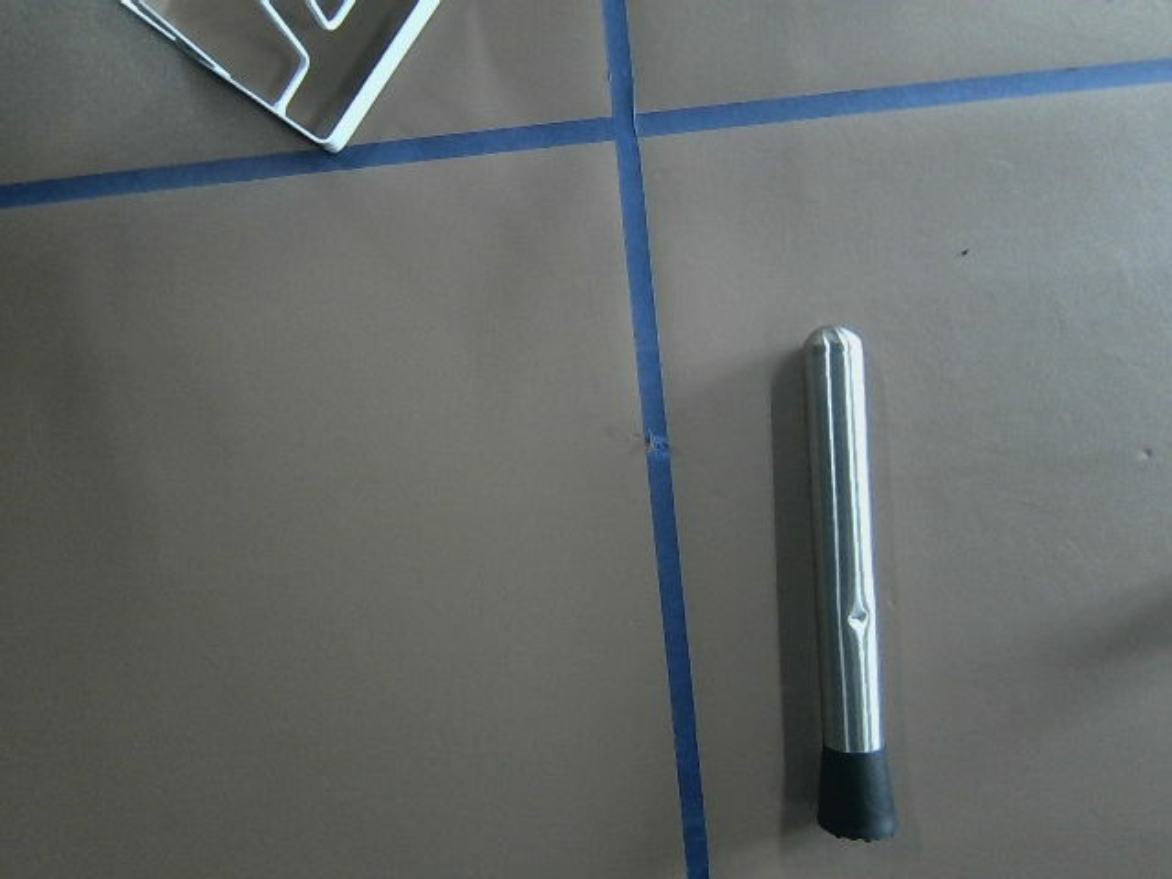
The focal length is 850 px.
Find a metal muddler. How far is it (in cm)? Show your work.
Location: (856, 806)
Edges: (843, 328), (858, 837)
Size in pixels = sqrt((858 - 843)^2 + (837 - 328)^2) = 509 px
True size ≈ 20.6 cm
Distance = focal length * true size / size in pixels = 850 * 20.6 / 509 = 34.4 cm
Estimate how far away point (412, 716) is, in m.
0.37
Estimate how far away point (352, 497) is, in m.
0.37
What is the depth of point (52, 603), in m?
0.37
